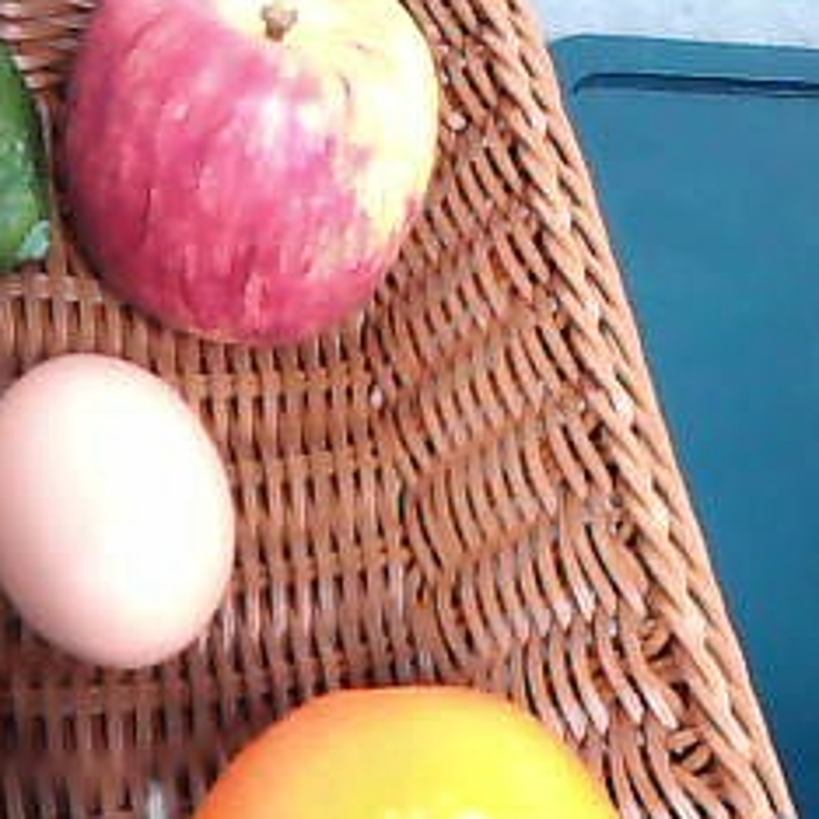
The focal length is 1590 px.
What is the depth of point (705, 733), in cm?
27.6
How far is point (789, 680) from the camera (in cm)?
35.7
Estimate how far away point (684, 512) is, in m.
0.29
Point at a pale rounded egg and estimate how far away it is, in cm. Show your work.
Location: (103, 488)
Opposite edges: (105, 358), (105, 663)
Apparent size = 663 - 358 = 305 px
Physical size ≈ 5.6 cm
Depth = focal length · physical size / apparent size = 1590 · 5.6 / 305 = 29.2 cm
